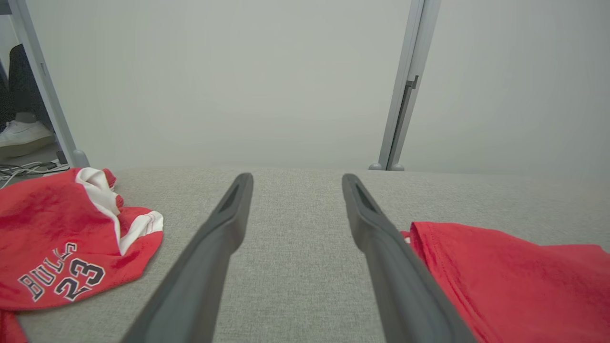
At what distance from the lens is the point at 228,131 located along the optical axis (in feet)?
2.24

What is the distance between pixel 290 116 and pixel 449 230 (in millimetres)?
515

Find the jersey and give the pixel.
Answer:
[57,238]

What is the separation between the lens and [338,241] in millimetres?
253

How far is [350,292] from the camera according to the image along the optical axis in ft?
0.66

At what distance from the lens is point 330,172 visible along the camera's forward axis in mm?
406

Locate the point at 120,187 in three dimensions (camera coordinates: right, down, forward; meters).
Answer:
(-0.287, 0.033, 0.353)

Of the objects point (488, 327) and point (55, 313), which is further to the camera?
point (55, 313)

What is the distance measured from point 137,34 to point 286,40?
37.7 centimetres

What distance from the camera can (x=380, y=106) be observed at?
0.64m

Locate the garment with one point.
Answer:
(514, 276)

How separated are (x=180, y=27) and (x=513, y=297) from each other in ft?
2.46

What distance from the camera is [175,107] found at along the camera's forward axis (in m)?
0.65

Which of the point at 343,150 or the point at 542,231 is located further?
the point at 343,150

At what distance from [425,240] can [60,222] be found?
0.35m

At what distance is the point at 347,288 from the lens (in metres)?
0.20

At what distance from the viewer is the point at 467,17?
0.54 metres

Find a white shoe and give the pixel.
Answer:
(21, 136)

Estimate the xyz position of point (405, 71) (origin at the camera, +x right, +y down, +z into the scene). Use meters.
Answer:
(0.260, -0.248, 0.602)

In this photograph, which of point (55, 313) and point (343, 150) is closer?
point (55, 313)
